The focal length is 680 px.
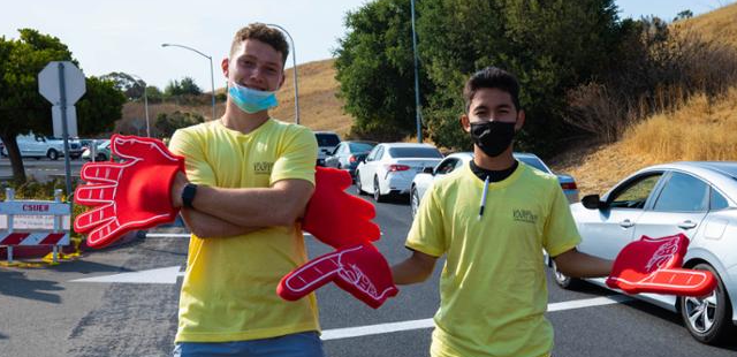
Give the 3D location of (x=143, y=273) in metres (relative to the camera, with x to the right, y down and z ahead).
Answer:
(-2.78, 1.17, 8.45)

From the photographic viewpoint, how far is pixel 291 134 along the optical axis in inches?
104

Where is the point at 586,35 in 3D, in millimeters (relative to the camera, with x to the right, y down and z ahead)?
(7109, -4670, 22259)

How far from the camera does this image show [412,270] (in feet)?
8.73

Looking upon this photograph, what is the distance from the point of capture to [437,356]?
2582 mm

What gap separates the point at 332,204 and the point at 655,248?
4.02ft

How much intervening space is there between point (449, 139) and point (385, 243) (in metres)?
16.0

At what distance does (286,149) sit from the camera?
2.60m

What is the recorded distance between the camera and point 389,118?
3806 centimetres

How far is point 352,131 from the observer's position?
5182cm

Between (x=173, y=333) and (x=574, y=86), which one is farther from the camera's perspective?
(x=574, y=86)

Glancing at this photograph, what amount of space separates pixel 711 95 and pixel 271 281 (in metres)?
20.9

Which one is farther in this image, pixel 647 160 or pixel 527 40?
pixel 527 40

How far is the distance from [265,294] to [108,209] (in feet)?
2.17

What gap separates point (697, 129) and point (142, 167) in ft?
55.5

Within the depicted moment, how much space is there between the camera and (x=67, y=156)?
11.1 metres

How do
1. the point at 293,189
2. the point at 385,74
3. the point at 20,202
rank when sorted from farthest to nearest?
the point at 385,74 > the point at 20,202 > the point at 293,189

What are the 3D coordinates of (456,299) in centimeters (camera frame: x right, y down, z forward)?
(33, 45, 255)

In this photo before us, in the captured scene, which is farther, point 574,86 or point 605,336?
point 574,86

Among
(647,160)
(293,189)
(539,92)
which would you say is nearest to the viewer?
(293,189)

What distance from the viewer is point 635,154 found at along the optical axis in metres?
19.2

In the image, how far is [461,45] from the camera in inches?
986

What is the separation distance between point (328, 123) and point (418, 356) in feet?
230
